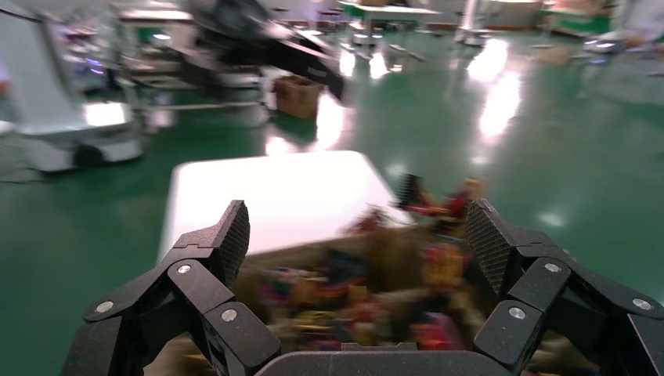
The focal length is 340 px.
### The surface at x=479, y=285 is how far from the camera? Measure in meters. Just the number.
0.37

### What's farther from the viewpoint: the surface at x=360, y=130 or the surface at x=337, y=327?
surface at x=360, y=130

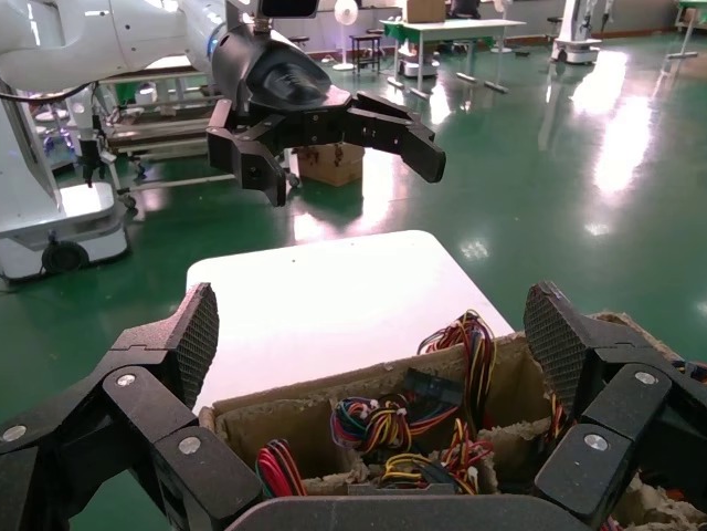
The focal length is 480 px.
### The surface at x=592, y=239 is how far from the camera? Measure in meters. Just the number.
2.56

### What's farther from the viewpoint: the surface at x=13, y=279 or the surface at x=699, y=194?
surface at x=699, y=194

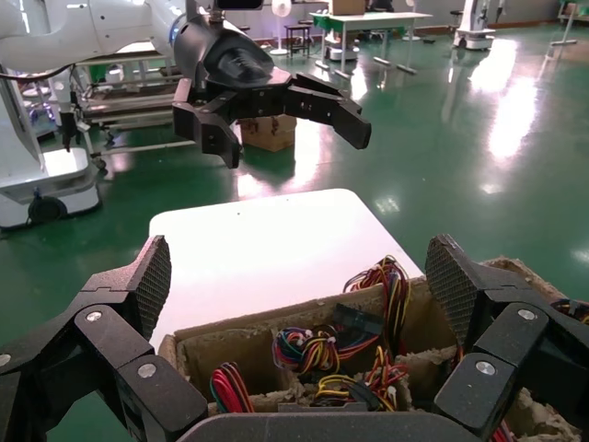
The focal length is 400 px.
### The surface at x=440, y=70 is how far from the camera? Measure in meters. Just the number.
5.41

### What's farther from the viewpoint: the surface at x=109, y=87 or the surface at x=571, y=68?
surface at x=571, y=68

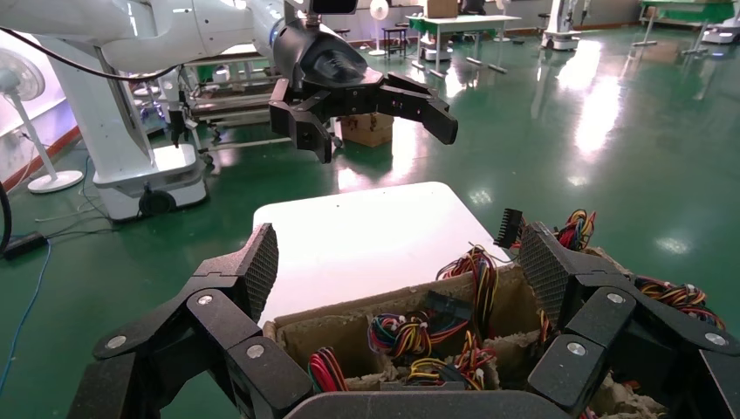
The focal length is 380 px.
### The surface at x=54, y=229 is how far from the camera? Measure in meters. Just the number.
2.20

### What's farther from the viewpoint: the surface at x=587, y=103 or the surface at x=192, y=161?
surface at x=587, y=103

